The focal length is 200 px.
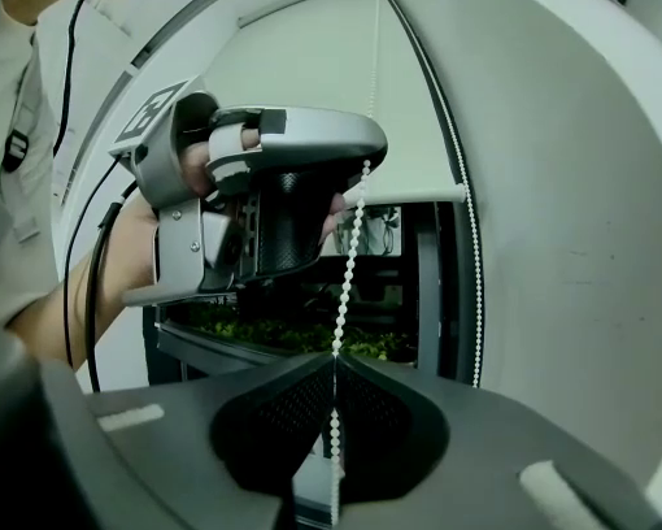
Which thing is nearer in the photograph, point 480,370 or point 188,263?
point 188,263

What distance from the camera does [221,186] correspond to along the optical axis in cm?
10.1

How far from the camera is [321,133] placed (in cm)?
9.1

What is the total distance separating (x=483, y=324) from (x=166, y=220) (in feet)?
1.040

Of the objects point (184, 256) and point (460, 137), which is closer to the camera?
point (184, 256)

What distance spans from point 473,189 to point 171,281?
33.1 centimetres

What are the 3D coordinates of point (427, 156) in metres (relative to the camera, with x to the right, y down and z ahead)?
(0.123, -0.140, 0.216)

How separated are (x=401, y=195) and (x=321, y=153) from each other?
153 mm

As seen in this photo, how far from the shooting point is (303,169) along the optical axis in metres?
0.110

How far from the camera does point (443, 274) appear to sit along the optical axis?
269 mm

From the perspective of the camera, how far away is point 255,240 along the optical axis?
0.124m

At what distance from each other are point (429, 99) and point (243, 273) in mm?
351

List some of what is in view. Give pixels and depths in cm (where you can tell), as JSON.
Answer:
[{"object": "bead chain", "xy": [348, 274]}, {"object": "roller blind", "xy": [418, 101], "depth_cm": 23.0}]

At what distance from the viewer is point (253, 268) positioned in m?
0.125

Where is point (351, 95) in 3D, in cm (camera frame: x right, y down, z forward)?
(2.9, -27.3, 25.5)

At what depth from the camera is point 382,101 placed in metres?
0.243

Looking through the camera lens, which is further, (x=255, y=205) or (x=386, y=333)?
(x=386, y=333)

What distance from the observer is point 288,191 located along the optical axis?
0.125 meters
